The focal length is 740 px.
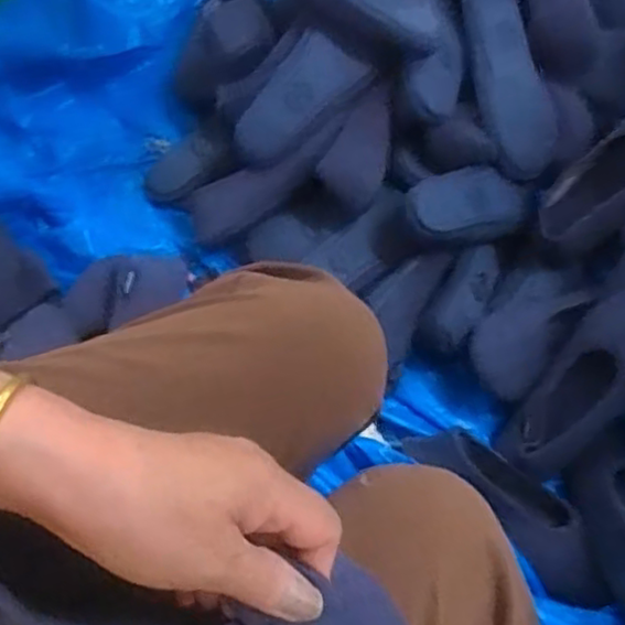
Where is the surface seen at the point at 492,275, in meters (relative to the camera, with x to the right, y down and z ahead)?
(0.218, -0.046, 0.916)

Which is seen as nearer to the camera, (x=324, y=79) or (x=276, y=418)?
(x=276, y=418)

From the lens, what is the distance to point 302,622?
0.311 m

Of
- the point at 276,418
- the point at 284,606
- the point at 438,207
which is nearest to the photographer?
the point at 284,606

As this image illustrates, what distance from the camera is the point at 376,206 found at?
881 millimetres

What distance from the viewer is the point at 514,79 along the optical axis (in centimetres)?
88.7

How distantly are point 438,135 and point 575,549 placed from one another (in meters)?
0.475

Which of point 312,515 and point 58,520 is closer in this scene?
point 58,520

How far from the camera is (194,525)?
26.8 cm

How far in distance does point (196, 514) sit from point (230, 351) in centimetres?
14.0

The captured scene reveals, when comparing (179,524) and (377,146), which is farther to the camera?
(377,146)

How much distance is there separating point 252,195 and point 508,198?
30.6cm

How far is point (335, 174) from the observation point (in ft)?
2.896

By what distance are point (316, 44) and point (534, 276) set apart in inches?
15.14

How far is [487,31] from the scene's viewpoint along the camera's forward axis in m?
0.921

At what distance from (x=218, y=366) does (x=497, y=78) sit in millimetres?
648

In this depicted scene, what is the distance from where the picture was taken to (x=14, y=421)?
26.0 centimetres

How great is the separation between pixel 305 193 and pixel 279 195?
0.108 feet

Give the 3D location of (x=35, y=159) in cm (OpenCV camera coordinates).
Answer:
(-36.7, -20.3, 96.0)

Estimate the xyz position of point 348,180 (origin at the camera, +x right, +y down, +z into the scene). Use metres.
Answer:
(0.043, -0.158, 0.881)

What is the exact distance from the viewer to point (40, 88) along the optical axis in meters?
1.014

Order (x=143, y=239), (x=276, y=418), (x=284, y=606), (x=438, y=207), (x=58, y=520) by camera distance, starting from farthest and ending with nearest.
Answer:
1. (x=143, y=239)
2. (x=438, y=207)
3. (x=276, y=418)
4. (x=284, y=606)
5. (x=58, y=520)

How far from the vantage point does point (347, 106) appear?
880 mm
